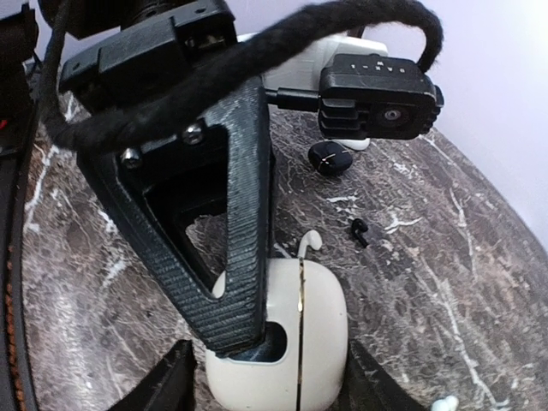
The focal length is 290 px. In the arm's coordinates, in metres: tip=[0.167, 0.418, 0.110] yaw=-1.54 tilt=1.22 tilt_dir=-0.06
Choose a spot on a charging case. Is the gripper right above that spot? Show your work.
Charging case: at (294, 342)
Where the gripper would land: (266, 355)
Error right in the image ~ 0.003 m
Error up in the image ~ -0.001 m
Image right, in the arm's axes = (cos(yaw), sin(yaw)) = (cos(-1.54), sin(-1.54)) = (0.031, -1.000)
Image up, in the arm's axes = (-sin(yaw), cos(yaw)) = (1.000, 0.031)
Move = error right * image right + error up * image up = 0.003 * (0.031, -1.000) + (-0.001) * (1.000, 0.031) = (-0.001, -0.003) m
Goal = tip + move = (0.167, 0.418) + (-0.001, -0.003) = (0.166, 0.415) m
Distance to move = sqrt((-0.001)**2 + (-0.003)**2) = 0.003 m
Lined up (within 0.02 m)? 0.003 < 0.02, so yes
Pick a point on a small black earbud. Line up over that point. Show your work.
Small black earbud: at (359, 231)
Where the gripper would land: (266, 355)
Error right in the image ~ 0.117 m
Error up in the image ~ 0.148 m
Image right, in the arm's axes = (cos(yaw), sin(yaw)) = (cos(-1.54), sin(-1.54)) = (0.031, -1.000)
Image up, in the arm's axes = (-sin(yaw), cos(yaw)) = (1.000, 0.031)
Move = error right * image right + error up * image up = 0.117 * (0.031, -1.000) + 0.148 * (1.000, 0.031) = (0.152, -0.112) m
Goal = tip + move = (0.167, 0.418) + (0.152, -0.112) = (0.319, 0.306) m
Distance to move = sqrt(0.152**2 + (-0.112)**2) = 0.189 m
Lined up already (within 0.02 m)? 0.189 >= 0.02, so no
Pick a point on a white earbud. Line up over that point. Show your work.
White earbud: at (310, 242)
Where the gripper would land: (266, 355)
Error right in the image ~ 0.062 m
Error up in the image ~ 0.125 m
Image right, in the arm's axes = (cos(yaw), sin(yaw)) = (cos(-1.54), sin(-1.54)) = (0.031, -1.000)
Image up, in the arm's axes = (-sin(yaw), cos(yaw)) = (1.000, 0.031)
Move = error right * image right + error up * image up = 0.062 * (0.031, -1.000) + 0.125 * (1.000, 0.031) = (0.127, -0.058) m
Goal = tip + move = (0.167, 0.418) + (0.127, -0.058) = (0.294, 0.360) m
Distance to move = sqrt(0.127**2 + (-0.058)**2) = 0.140 m
Lined up already (within 0.02 m)? 0.140 >= 0.02, so no
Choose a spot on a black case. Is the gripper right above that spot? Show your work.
Black case: at (331, 157)
Where the gripper would land: (266, 355)
Error right in the image ~ 0.095 m
Error up in the image ~ 0.237 m
Image right, in the arm's axes = (cos(yaw), sin(yaw)) = (cos(-1.54), sin(-1.54)) = (0.031, -1.000)
Image up, in the arm's axes = (-sin(yaw), cos(yaw)) = (1.000, 0.031)
Move = error right * image right + error up * image up = 0.095 * (0.031, -1.000) + 0.237 * (1.000, 0.031) = (0.240, -0.088) m
Goal = tip + move = (0.167, 0.418) + (0.240, -0.088) = (0.407, 0.330) m
Distance to move = sqrt(0.240**2 + (-0.088)**2) = 0.256 m
Lined up (within 0.02 m)? 0.256 >= 0.02, so no
